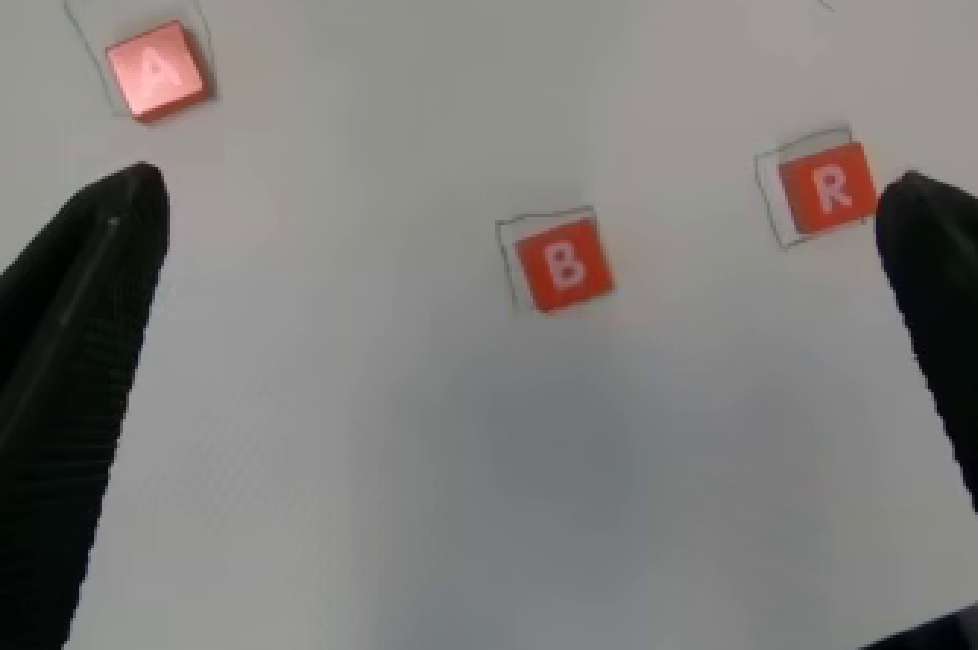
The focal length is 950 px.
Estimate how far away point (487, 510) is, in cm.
37.7
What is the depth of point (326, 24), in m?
0.38
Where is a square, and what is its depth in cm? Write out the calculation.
Position in the image: (150, 60)
Opposite edges: (119, 87), (195, 58)
Apparent span = √((195 - 119)² + (87 - 58)²) = 81 px
Real span ≈ 3.1 cm
Distance from the camera = focal length · real span / apparent span = 950 · 3.1 / 81 = 36.4 cm
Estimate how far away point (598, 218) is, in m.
0.38
